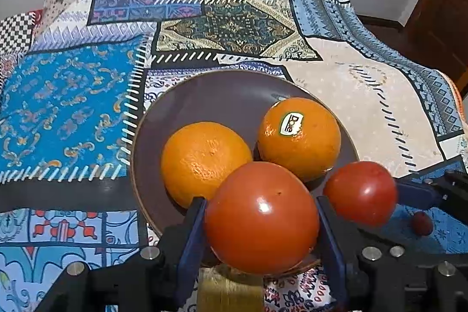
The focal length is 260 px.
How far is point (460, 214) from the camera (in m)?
0.135
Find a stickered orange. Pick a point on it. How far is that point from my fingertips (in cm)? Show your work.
Where the fingertips would meet: at (262, 204), depth ≈ 13.1 cm
Stickered orange: at (300, 138), depth ≈ 18.6 cm
Ahead = object depth - fingertip depth = 18.6 - 13.1 = 5.5 cm
Right of the fingertips ≈ 2.7 cm
Down from the fingertips ≈ -3.3 cm
Total distance = √(ahead² + right² + down²) = √(5.5² + 2.7² + (-3.3)²) = 7.0 cm
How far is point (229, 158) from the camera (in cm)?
16.8
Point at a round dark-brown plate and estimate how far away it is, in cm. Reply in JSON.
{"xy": [210, 100], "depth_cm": 24.4}
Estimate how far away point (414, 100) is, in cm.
30.8
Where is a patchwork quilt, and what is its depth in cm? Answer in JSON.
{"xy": [61, 117], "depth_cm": 20.4}
